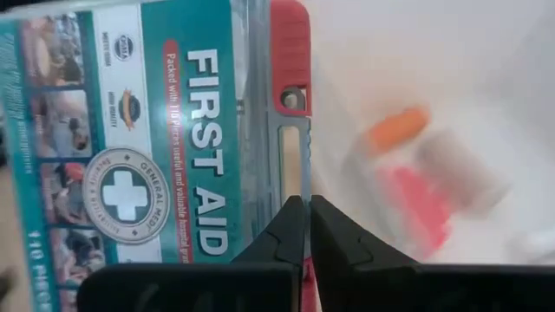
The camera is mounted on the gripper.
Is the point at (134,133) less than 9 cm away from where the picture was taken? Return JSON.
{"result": false}
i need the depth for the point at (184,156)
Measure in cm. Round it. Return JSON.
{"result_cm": 12}
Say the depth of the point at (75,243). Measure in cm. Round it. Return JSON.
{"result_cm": 13}
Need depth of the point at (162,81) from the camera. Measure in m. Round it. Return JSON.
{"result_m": 0.11}
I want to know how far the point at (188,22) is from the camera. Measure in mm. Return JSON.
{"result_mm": 109}
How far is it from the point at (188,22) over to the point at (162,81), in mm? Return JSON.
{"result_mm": 26}
